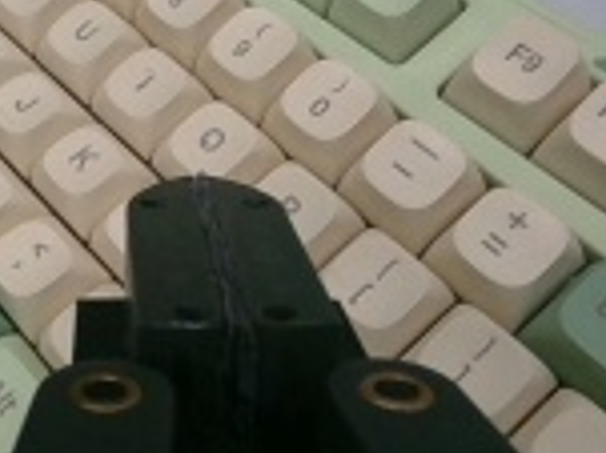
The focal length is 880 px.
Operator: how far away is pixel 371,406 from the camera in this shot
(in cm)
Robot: About 6.7 cm.
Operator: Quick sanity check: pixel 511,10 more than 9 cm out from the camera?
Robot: yes
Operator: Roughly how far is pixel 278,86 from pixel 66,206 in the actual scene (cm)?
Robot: The distance is about 4.4 cm.
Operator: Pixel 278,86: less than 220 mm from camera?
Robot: yes
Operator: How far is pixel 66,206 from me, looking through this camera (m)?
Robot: 0.152 m or so.
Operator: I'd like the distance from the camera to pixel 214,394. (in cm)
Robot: That's 7.3 cm.
